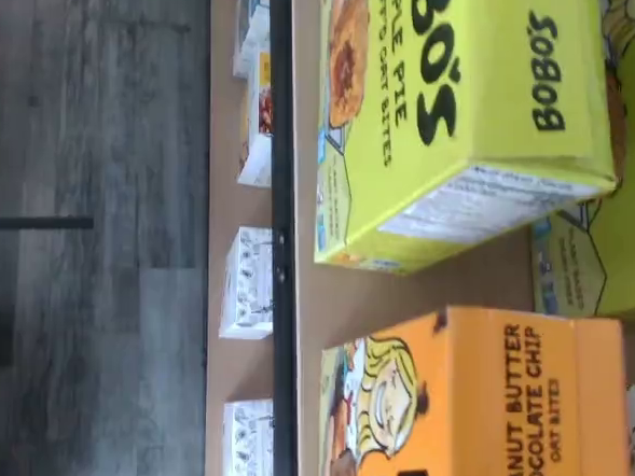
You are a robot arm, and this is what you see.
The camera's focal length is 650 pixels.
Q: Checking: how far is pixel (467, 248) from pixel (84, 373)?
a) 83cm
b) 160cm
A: a
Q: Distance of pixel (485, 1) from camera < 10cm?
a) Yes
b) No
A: b
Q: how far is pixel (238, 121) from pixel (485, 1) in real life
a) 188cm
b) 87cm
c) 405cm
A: b
